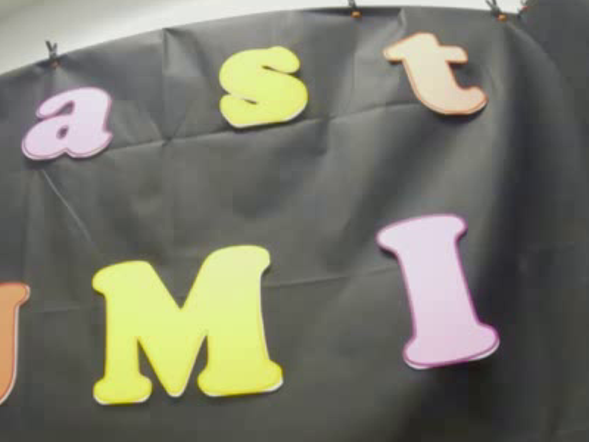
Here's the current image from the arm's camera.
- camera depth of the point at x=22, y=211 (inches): 38.7
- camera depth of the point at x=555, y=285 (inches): 29.9
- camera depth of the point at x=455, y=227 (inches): 32.7
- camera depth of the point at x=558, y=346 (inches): 28.1
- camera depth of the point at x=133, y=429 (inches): 30.1
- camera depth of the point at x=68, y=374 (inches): 32.1
